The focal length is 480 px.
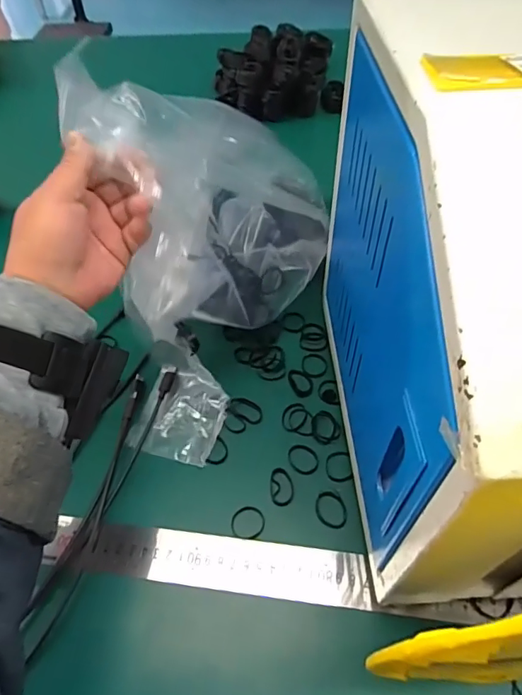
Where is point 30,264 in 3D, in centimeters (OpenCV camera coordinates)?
(-13.7, -4.9, 28.3)

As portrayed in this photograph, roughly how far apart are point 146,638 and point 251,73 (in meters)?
0.787

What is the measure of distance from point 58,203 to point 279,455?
260 mm

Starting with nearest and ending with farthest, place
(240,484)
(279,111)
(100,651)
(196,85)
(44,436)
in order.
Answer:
(44,436), (100,651), (240,484), (279,111), (196,85)

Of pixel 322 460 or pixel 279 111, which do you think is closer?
pixel 322 460

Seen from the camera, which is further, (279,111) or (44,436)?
(279,111)

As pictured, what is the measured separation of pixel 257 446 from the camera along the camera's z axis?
0.419 m

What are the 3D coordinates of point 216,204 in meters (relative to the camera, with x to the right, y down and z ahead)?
(-0.048, -0.155, 0.518)

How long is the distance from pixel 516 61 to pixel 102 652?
42.6 cm

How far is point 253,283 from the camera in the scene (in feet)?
1.585

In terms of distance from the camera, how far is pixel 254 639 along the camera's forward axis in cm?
34.0

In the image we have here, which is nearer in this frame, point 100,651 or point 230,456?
point 100,651

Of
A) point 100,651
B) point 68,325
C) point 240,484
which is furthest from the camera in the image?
point 240,484

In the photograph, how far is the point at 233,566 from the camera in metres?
0.360

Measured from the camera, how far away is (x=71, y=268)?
296 mm

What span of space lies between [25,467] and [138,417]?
179mm

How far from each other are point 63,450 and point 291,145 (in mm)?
668

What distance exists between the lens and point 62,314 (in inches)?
11.52

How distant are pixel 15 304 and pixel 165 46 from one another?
103.8 cm

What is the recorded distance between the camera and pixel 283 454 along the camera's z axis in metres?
0.414

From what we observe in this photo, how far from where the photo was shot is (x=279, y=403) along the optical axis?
17.57 inches

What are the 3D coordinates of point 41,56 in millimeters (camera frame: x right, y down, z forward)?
(-424, -564, 922)

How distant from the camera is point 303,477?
40.1 cm
